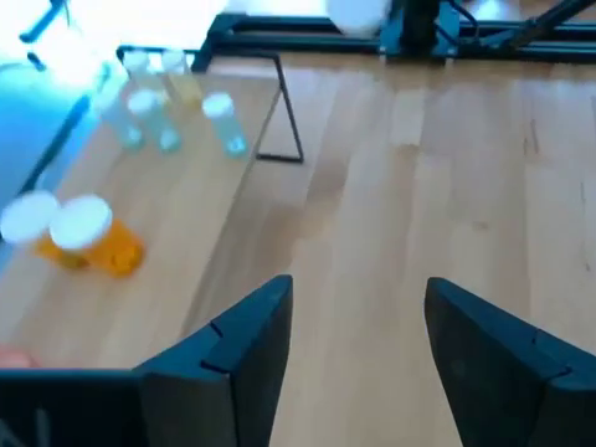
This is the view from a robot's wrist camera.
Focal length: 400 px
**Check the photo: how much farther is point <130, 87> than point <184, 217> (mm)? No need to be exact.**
92 millimetres

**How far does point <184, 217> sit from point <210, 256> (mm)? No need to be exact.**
52 millimetres

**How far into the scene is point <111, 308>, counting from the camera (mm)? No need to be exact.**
352 millimetres

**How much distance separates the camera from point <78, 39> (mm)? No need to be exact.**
2395 millimetres

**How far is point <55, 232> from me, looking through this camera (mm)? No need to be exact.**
319 millimetres

